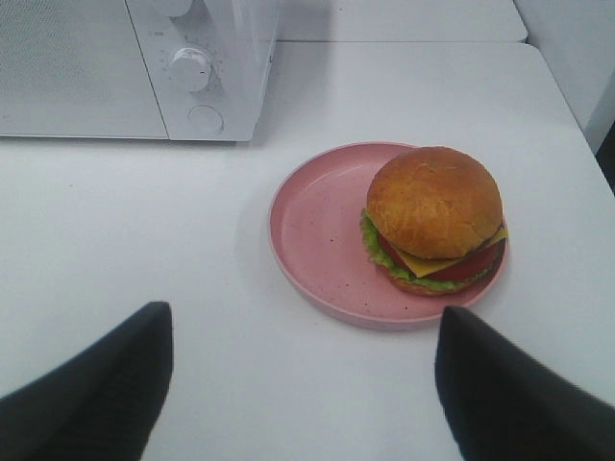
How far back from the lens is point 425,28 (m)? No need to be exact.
~0.69 m
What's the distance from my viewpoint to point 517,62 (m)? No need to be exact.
~0.62 m
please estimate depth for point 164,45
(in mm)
~433 mm
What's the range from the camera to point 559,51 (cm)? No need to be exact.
~59 cm
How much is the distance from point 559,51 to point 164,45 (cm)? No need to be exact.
~46 cm
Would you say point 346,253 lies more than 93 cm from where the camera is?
no
